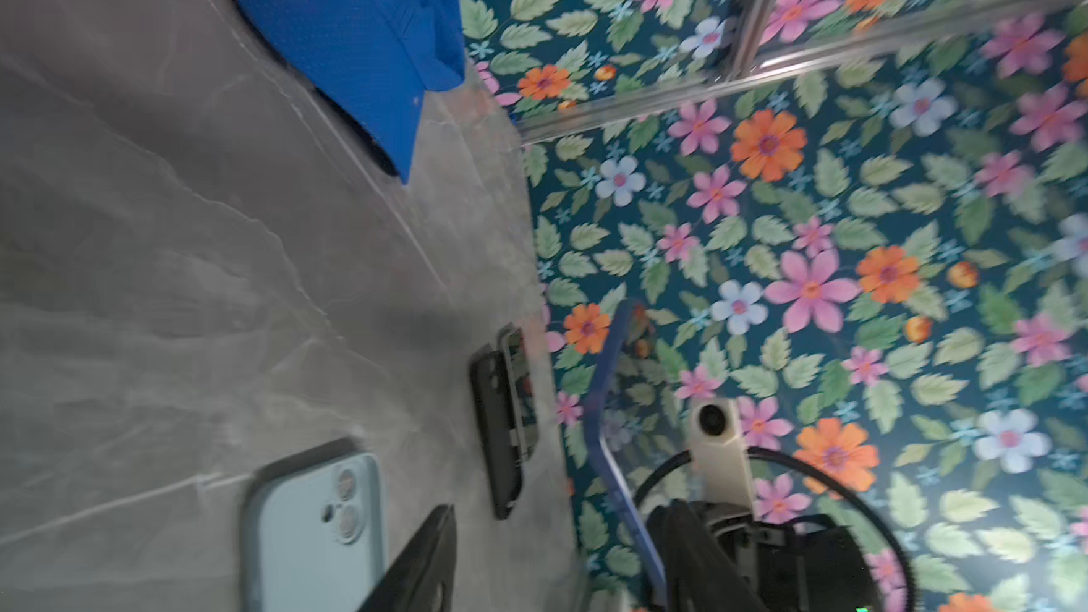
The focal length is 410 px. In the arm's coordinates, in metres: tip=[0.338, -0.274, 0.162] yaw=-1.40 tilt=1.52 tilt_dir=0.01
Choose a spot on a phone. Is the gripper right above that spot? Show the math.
Phone: pixel (313, 528)
Spot straight below the gripper: (53, 603)
Error right in the image ≈ 0.076 m
Error up in the image ≈ 0.055 m
Image right, in the arm's axes = (cos(yaw), sin(yaw)) = (cos(-1.40), sin(-1.40)) = (0.170, -0.985)
Image up, in the arm's axes = (-sin(yaw), cos(yaw)) = (0.985, 0.170)
Move = error right × image right + error up × image up = 0.076 × (0.170, -0.985) + 0.055 × (0.985, 0.170) = (0.067, -0.066) m
New position = tip + move = (0.338, -0.274) + (0.067, -0.066) = (0.405, -0.340) m
Length of the move = √(0.067² + (-0.066)²) = 0.094 m
Lined up (within 0.02 m)? 0.094 ≥ 0.02, so no
